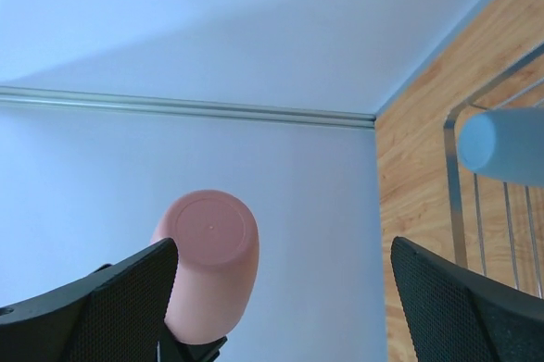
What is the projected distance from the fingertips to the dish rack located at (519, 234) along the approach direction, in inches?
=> 6.4 in.
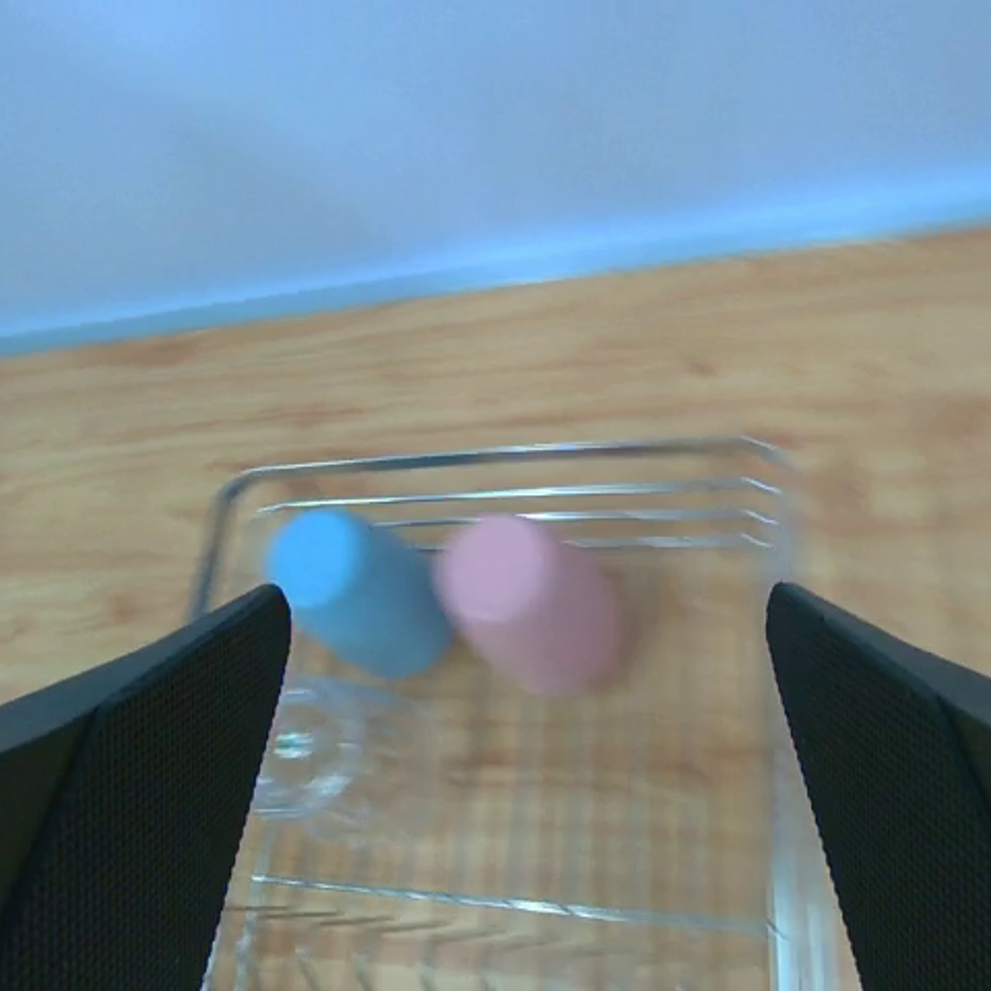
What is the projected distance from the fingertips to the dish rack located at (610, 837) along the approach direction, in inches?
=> 2.1 in.
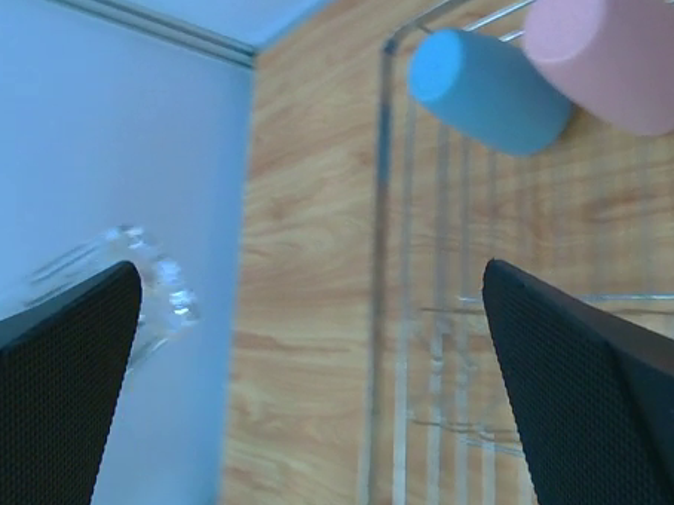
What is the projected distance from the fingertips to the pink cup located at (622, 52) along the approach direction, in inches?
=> 6.7 in.
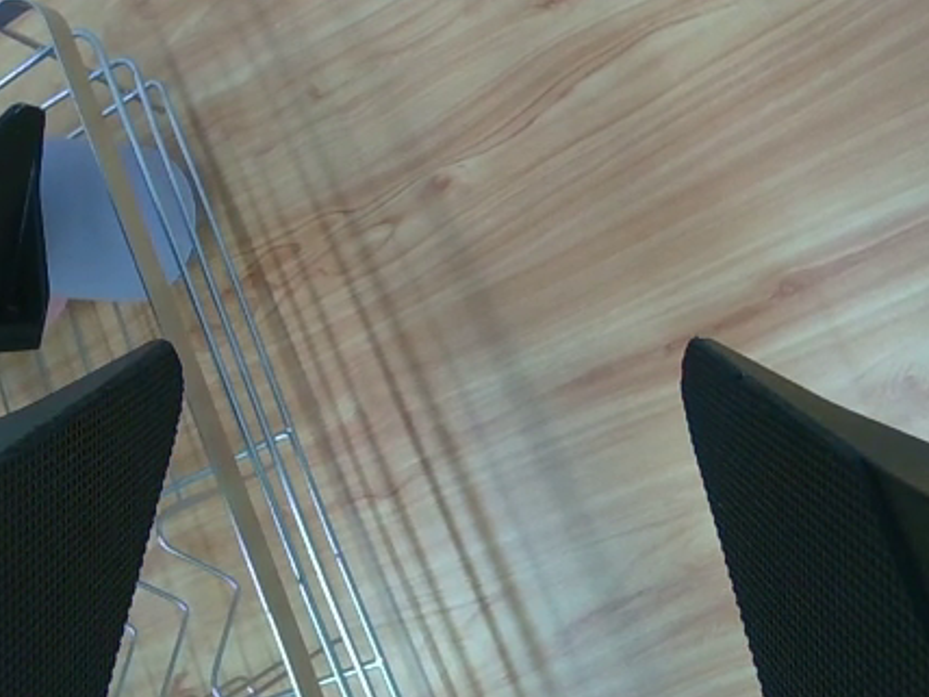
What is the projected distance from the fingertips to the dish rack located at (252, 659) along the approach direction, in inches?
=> 1.2 in.
